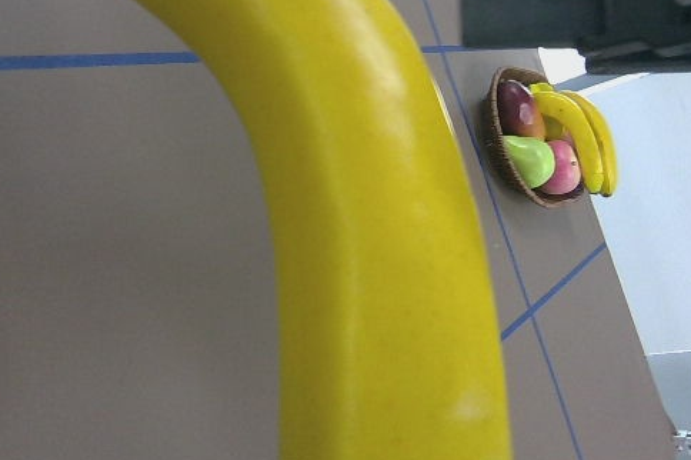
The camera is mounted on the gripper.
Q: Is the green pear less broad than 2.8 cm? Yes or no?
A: No
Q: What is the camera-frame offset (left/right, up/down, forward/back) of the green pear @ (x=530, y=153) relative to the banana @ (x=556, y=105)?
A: Left: 6.5 cm, down: 7.6 cm, back: 7.7 cm
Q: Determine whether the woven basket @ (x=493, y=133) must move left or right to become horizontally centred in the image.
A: Left
